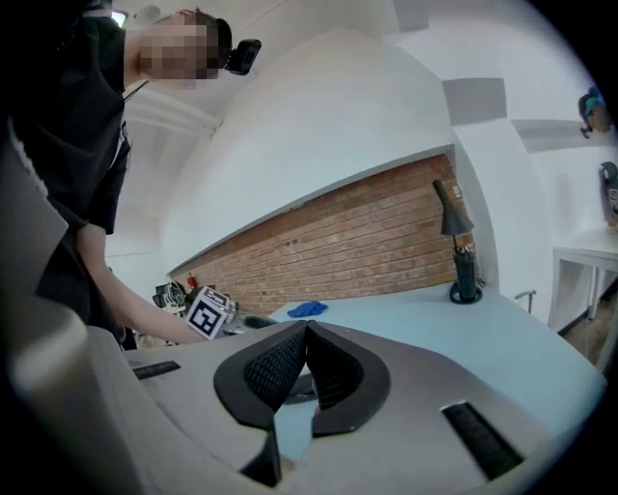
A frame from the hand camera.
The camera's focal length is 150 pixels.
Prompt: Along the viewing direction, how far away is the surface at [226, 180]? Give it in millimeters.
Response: 1166 mm

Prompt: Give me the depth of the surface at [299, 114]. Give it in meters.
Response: 0.787 m

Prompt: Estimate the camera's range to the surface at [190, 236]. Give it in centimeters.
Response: 163.5 cm

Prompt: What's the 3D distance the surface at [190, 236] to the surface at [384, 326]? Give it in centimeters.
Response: 225.8 cm

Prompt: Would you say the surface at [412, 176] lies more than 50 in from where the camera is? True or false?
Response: false

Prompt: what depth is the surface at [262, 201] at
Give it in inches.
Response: 38.6 in

